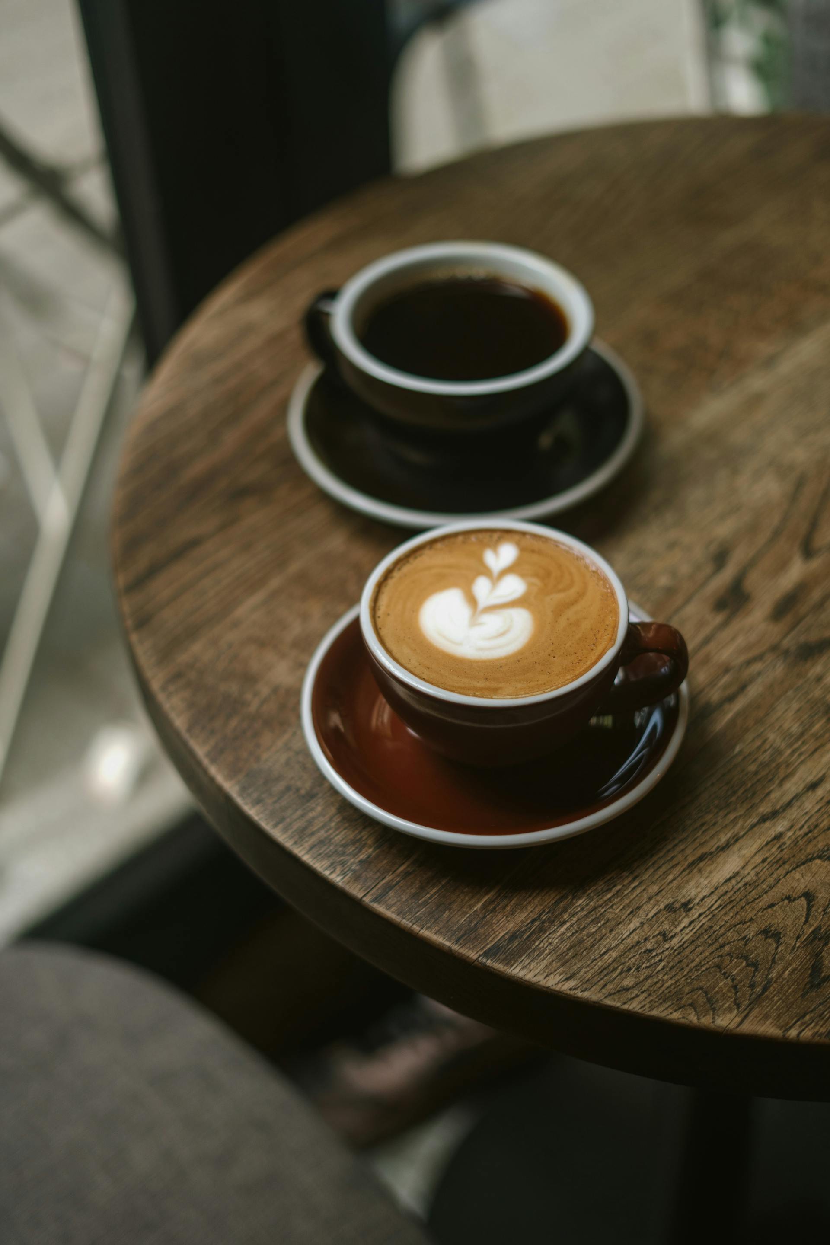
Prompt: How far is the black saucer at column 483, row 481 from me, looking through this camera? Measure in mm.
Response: 651 mm.

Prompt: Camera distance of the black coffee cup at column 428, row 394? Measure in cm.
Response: 60.9 cm.

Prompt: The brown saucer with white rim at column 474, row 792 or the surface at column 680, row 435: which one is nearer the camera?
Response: The brown saucer with white rim at column 474, row 792.

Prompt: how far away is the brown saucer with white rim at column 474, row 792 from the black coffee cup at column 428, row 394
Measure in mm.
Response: 173 mm.

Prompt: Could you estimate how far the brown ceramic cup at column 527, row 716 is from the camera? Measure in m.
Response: 0.496 m.

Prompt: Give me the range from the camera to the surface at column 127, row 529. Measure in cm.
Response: 65.7 cm.

